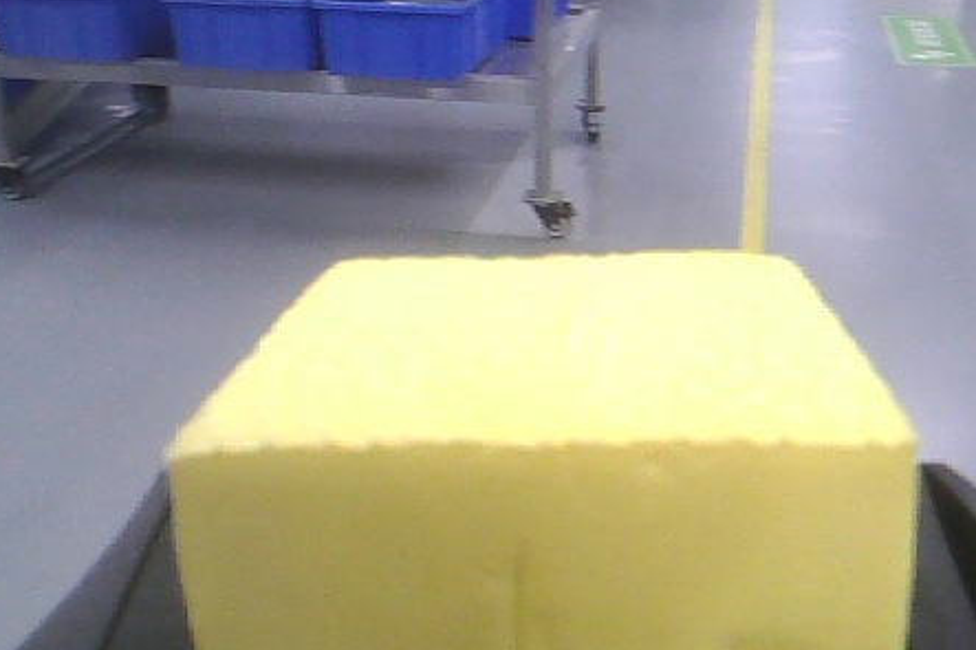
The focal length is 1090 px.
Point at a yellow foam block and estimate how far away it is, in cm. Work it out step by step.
Pixel: (551, 481)
Edge pixels: (175, 529), (915, 529)
Size in the image = 915 - 175 = 740 px
True size: about 5.4 cm
Distance from the camera = focal length * true size / size in the image = 1090 * 5.4 / 740 = 8.0 cm
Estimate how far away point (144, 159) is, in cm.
305.7
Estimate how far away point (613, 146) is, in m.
3.10
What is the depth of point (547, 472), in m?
0.07
